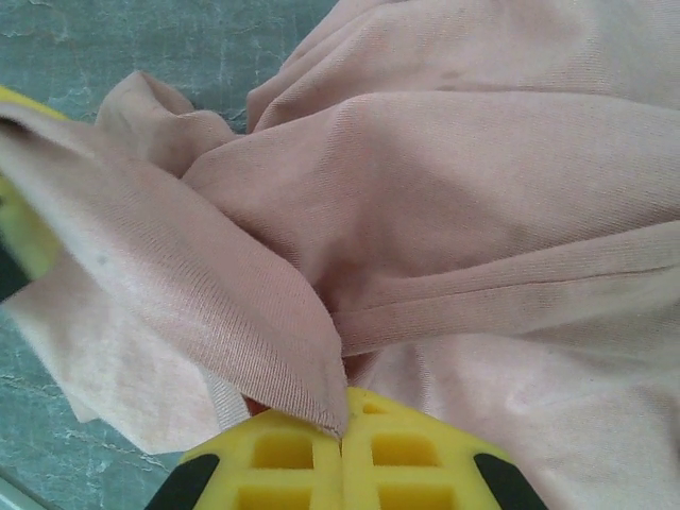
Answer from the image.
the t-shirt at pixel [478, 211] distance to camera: 11.4 cm
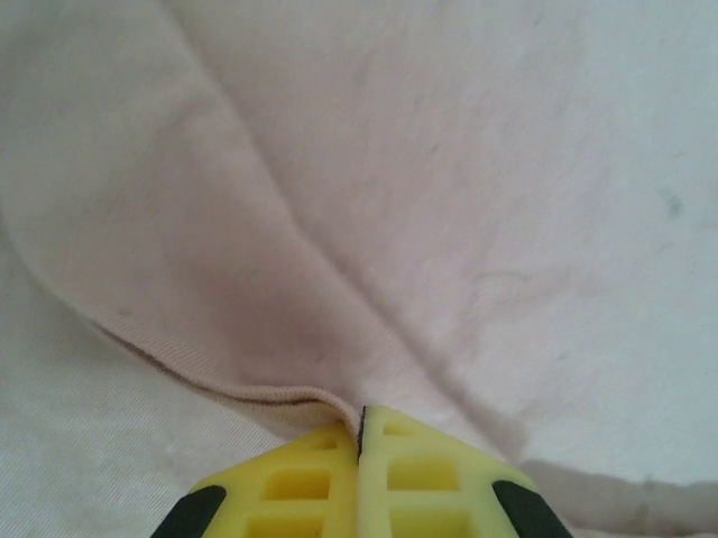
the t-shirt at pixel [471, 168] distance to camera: 13.6 cm
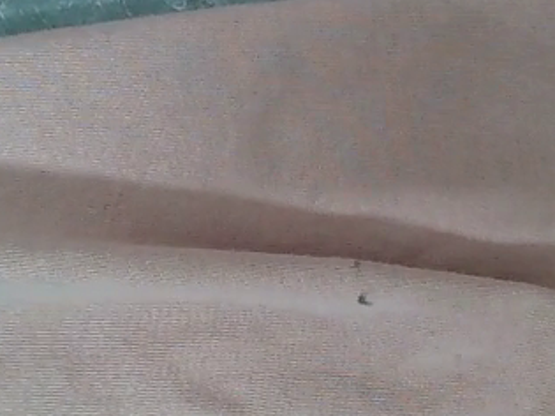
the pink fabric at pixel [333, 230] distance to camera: 14.2 cm
